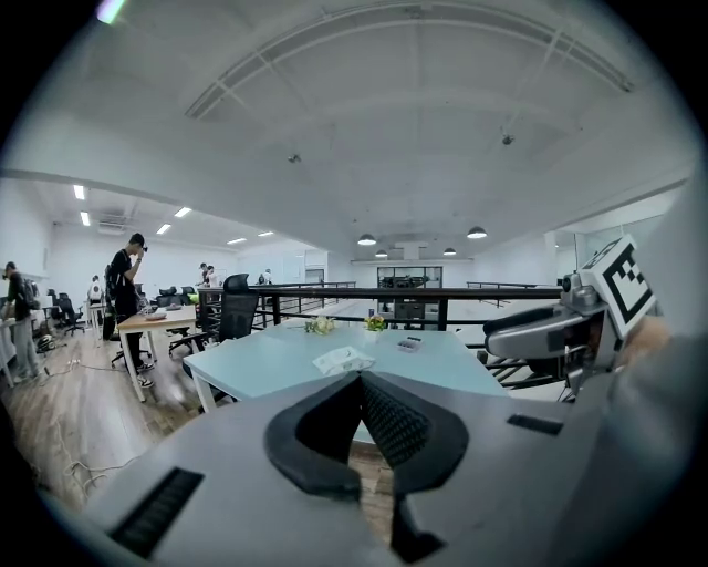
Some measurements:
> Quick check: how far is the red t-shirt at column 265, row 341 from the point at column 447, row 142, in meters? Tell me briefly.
I don't see a red t-shirt.
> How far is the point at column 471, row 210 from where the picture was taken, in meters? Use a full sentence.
From the viewpoint of this photo, the point at column 471, row 210 is 4.05 metres away.
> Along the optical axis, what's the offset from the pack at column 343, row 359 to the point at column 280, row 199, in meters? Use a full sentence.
From the camera, the point at column 280, row 199 is more distant than the pack at column 343, row 359 by 2.44 metres.
